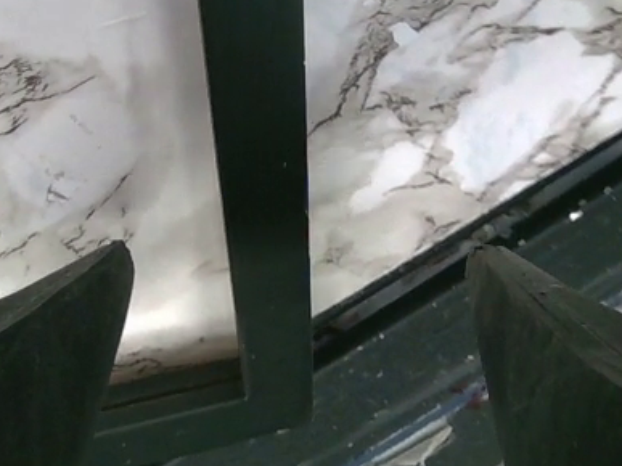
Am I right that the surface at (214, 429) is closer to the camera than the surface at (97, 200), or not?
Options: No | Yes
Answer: No
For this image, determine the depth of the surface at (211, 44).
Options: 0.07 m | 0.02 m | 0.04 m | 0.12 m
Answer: 0.12 m
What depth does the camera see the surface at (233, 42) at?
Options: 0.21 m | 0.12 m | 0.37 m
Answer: 0.12 m
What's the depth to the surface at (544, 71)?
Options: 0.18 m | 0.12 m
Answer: 0.18 m
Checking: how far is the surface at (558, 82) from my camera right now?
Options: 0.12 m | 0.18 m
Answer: 0.18 m
